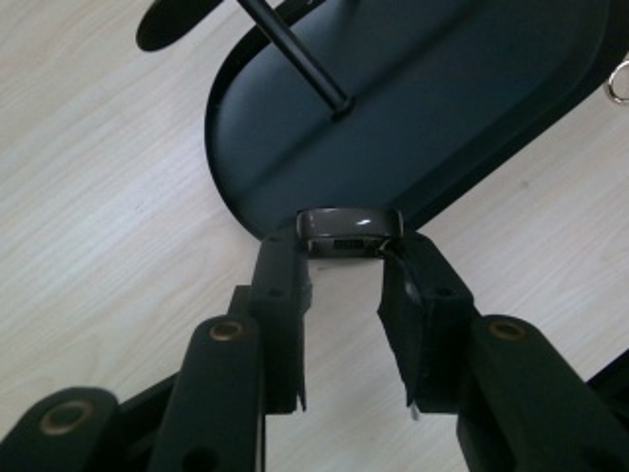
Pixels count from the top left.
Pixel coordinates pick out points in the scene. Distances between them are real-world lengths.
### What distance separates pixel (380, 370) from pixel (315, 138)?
167 mm

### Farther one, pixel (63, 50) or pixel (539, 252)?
pixel (539, 252)

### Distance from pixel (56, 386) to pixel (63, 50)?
217 mm

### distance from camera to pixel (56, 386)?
280 mm

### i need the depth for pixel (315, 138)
277 mm

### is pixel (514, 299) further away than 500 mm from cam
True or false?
false

